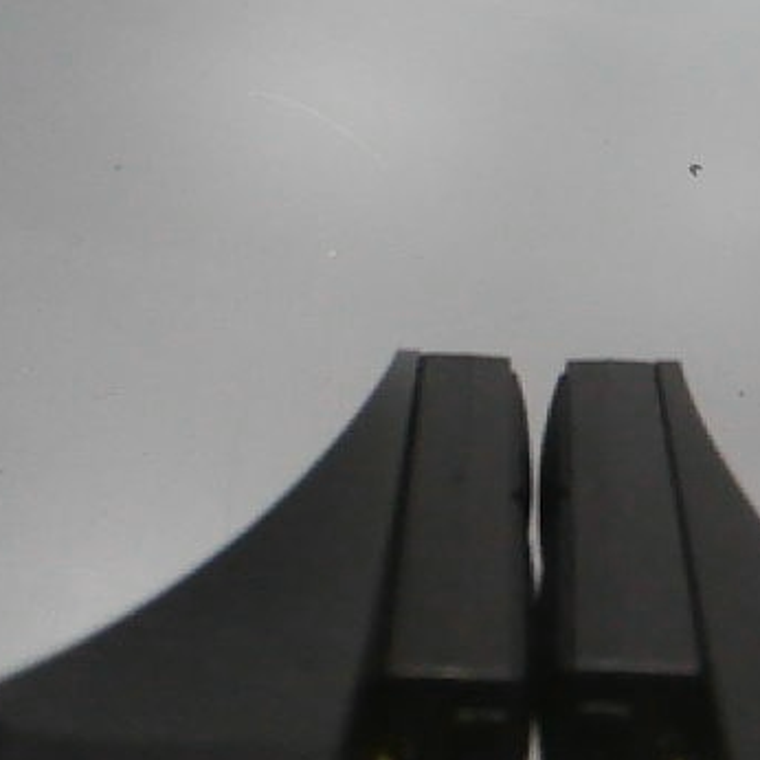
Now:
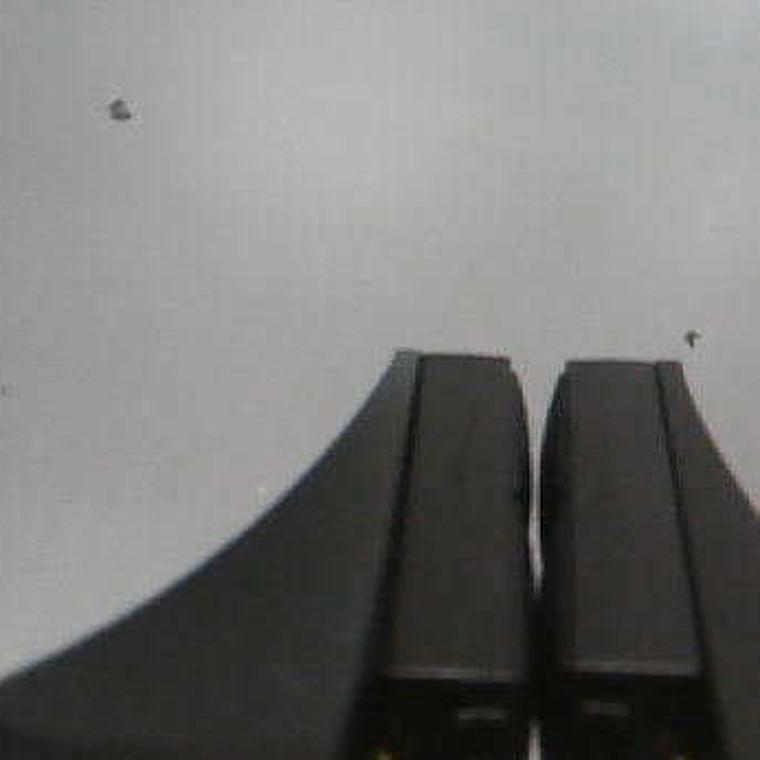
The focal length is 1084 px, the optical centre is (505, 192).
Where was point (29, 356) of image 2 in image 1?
[38, 335]
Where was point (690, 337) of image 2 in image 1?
[686, 318]
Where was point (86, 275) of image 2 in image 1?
[93, 257]
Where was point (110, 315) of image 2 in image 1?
[117, 295]
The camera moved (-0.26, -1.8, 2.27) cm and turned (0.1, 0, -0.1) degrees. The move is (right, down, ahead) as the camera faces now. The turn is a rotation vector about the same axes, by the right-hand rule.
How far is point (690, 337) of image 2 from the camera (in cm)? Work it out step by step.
Same point in image 1: (686, 318)
Lens distortion: small
With the camera's turn undone = (686, 318) rotated by (-0.1, 0, 0.1) degrees = (686, 320)
Shift in y = 320 - 337 = -17 px
Pixels from centre = 320 - 192 = 128 px
Depth = (focal length × move down - pixels from centre × move ahead) / shift = (1084 × (-1.8) - 128 × 2.27) / (-17) = (-1951.2 - 290.56) / (-17) = -2241.76 / (-17) = 131.9 cm
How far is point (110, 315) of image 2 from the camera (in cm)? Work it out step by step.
Same point in image 1: (117, 295)
Lens distortion: small
With the camera's turn undone = (117, 295) rotated by (-0.1, 0, 0.1) degrees = (117, 296)
Shift in y = 296 - 315 = -19 px
Pixels from centre = 296 - 192 = 104 px
Depth = (focal length × move down - pixels from centre × move ahead) / shift = (1084 × (-1.8) - 104 × 2.27) / (-19) = (-1951.2 - 236.08) / (-19) = -2187.28 / (-19) = 115.1 cm
